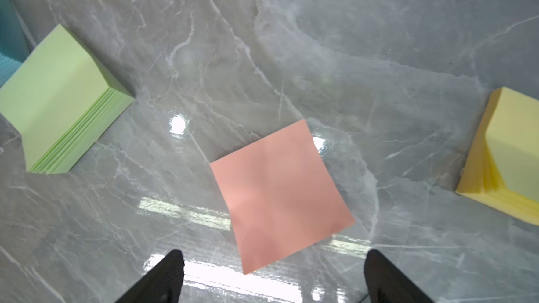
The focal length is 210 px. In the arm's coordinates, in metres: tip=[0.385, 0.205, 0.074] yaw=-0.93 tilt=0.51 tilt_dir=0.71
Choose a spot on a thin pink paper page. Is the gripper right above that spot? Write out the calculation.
Thin pink paper page: at (287, 207)
Going straight down, the gripper lands at: (278, 221)
Error right in the image ≈ 0.007 m
Error up in the image ≈ 0.009 m
Image right, in the arm's axes = (cos(yaw), sin(yaw)) = (cos(-0.93), sin(-0.93)) = (0.598, -0.802)
Image up, in the arm's axes = (-sin(yaw), cos(yaw)) = (0.802, 0.598)
Move = error right × image right + error up × image up = 0.007 × (0.598, -0.802) + 0.009 × (0.802, 0.598) = (0.011, 0.000) m
Goal = tip + move = (0.385, 0.205) + (0.011, 0.000) = (0.396, 0.205) m
Length of the move = √(0.011² + 0.000²) = 0.011 m
Lined up (within 0.02 m)? 0.011 < 0.02, so yes
